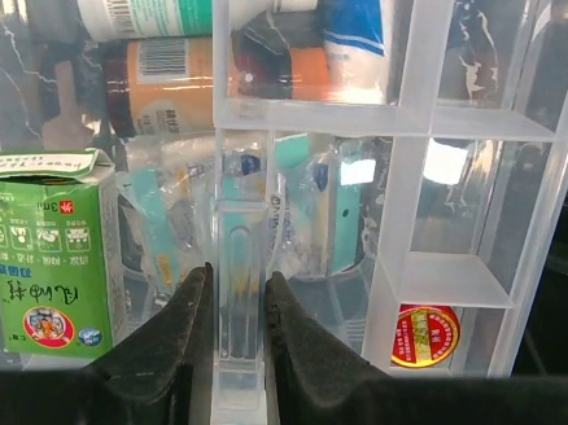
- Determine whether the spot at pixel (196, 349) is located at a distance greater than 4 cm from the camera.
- yes
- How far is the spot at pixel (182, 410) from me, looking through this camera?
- 6.2 cm
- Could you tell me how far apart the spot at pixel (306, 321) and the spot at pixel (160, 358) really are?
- 3.1 cm
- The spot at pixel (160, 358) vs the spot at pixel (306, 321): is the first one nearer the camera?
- yes
